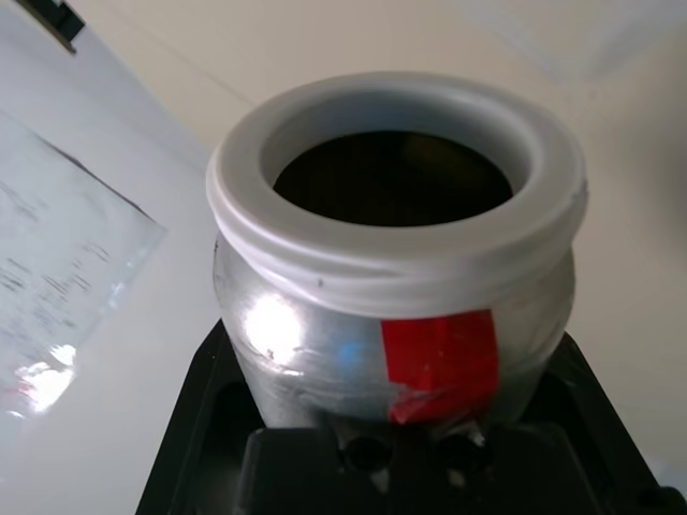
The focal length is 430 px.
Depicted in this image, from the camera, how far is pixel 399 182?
8.5 centimetres

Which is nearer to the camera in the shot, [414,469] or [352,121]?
[414,469]

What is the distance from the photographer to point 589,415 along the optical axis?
0.073 m

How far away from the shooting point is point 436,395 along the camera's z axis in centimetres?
6.0

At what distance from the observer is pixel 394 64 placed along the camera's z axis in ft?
0.689

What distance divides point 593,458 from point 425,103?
0.222 ft

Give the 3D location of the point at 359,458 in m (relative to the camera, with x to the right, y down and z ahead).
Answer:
(0.002, 0.029, 0.061)

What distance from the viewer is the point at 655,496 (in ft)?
0.206

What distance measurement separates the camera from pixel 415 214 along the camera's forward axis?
8.7cm

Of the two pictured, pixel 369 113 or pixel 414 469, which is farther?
pixel 369 113

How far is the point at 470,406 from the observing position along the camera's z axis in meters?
0.063

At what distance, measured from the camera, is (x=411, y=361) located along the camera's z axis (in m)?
0.059

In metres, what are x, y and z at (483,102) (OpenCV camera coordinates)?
(0.024, -0.027, 0.073)

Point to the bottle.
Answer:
(397, 321)
